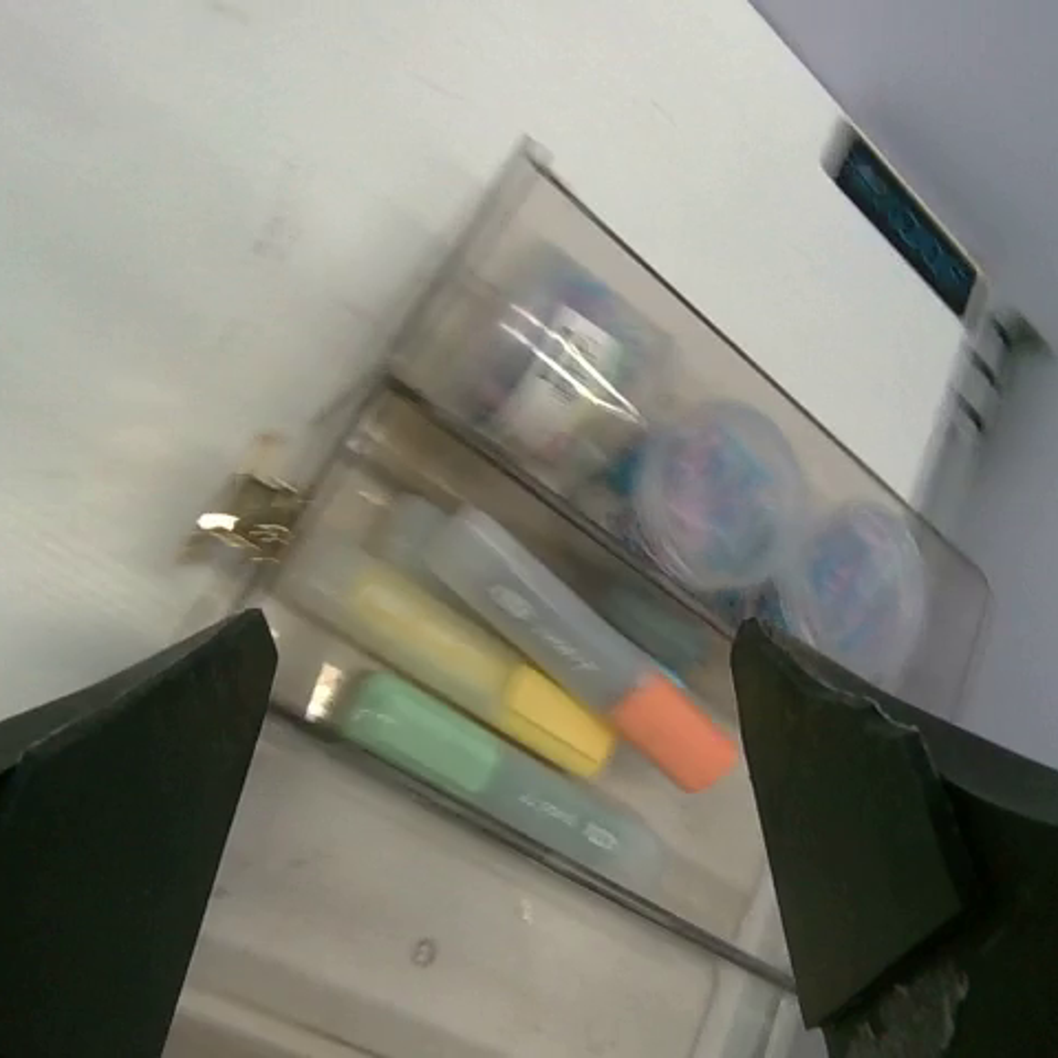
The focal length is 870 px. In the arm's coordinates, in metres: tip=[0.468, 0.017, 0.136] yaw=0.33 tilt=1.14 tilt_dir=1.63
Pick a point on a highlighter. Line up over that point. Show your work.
Highlighter: pixel (355, 594)
Where the gripper would land: (314, 659)
Gap right in the image ≈ 0.009 m
Gap up in the image ≈ 0.019 m
Image right, in the arm's axes = (cos(yaw), sin(yaw)) = (cos(0.33), sin(0.33)) = (0.946, 0.324)
Image up, in the arm's axes = (-sin(yaw), cos(yaw)) = (-0.324, 0.946)
Move = gap right · image right + gap up · image up = 0.009 · (0.946, 0.324) + 0.019 · (-0.324, 0.946) = (0.002, 0.021) m
New position = tip + move = (0.468, 0.017) + (0.002, 0.021) = (0.470, 0.038) m
Distance to move = √(0.002² + 0.021²) = 0.021 m
Lined up before moving (within 0.02 m)? 0.021 ≥ 0.02, so no
